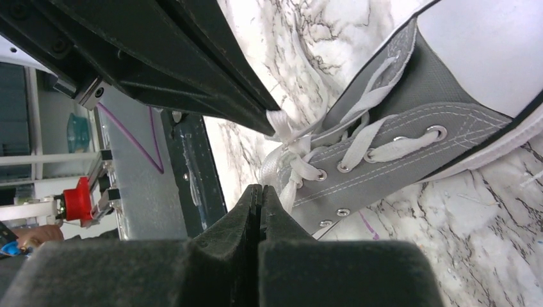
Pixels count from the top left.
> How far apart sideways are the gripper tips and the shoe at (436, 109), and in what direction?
right: 0.082 m
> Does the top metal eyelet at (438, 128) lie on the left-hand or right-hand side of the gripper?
right
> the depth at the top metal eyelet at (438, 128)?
about 0.133 m
